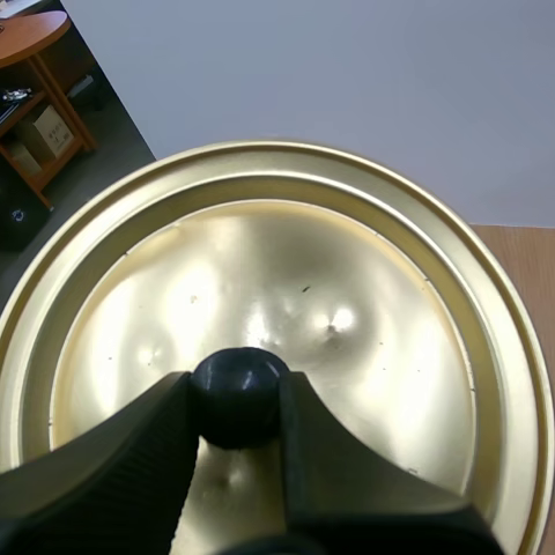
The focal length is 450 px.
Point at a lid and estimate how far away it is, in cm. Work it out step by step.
Location: (296, 251)
Opposite edges: (13, 294), (543, 367)
Span in pixels = √((543 - 13)² + (367 - 294)²) = 535 px
Physical span ≈ 15.8 cm
Distance = focal length × physical span / span in pixels = 450 × 15.8 / 535 = 13.3 cm
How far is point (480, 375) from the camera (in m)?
0.128
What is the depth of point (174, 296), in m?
0.147
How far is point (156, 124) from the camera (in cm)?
58.2
